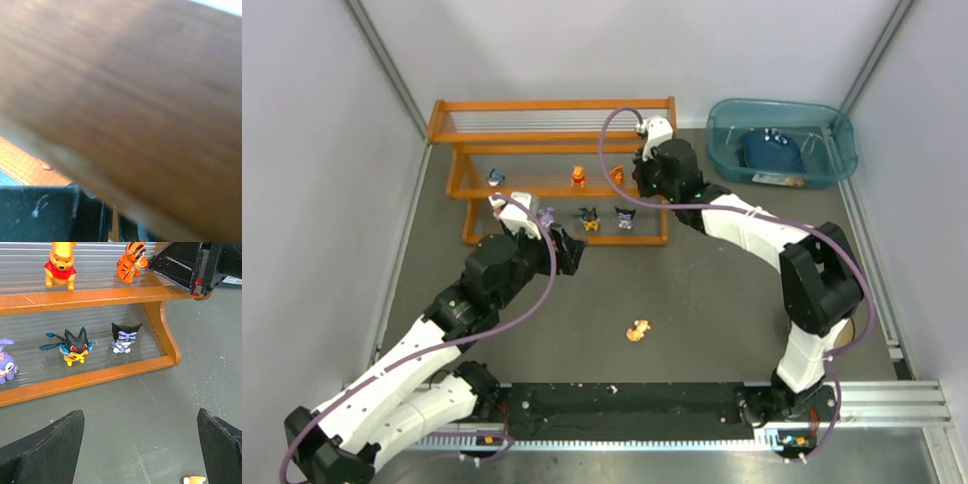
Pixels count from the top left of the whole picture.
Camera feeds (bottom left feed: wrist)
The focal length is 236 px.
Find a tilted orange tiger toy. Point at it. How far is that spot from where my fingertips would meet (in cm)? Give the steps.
Where the fingertips would meet: at (139, 415), depth ~ 14.9 cm
Tilted orange tiger toy: at (131, 261), depth ~ 26.3 cm
Ahead = object depth - fingertip depth = 26.3 - 14.9 = 11.4 cm
Right of the fingertips ~ -0.9 cm
Down from the fingertips ~ -15.9 cm
Straight-line distance = sqrt(ahead**2 + right**2 + down**2) = sqrt(11.4**2 + (-0.9)**2 + (-15.9)**2) = 19.6 cm
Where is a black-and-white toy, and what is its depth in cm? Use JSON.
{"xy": [125, 336], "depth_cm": 36.5}
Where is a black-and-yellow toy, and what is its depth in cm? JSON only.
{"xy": [74, 347], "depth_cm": 32.1}
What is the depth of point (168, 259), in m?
0.28
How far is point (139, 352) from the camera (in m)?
0.44
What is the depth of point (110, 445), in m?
0.36
